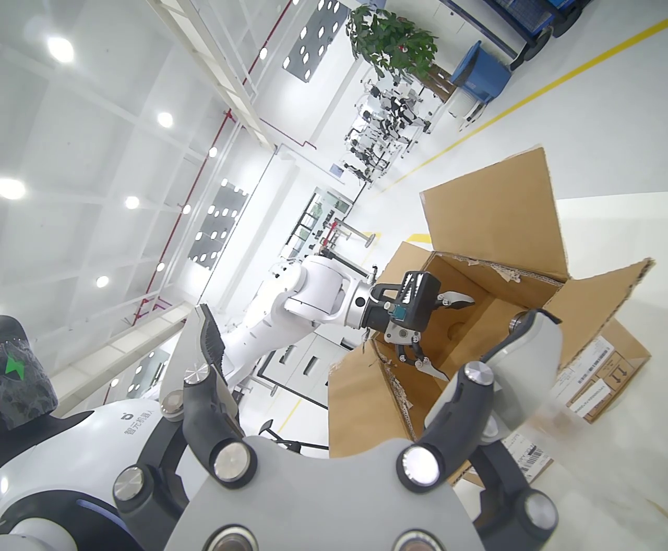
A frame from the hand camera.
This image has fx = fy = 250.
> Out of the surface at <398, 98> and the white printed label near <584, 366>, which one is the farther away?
The surface at <398, 98>.
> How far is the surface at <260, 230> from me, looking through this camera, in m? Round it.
4.9 m.
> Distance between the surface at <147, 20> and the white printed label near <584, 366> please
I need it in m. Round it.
3.9 m.
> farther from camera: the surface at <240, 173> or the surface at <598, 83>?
The surface at <240, 173>.
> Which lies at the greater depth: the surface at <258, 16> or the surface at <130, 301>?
The surface at <130, 301>.
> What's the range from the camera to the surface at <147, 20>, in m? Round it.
2.3 m.
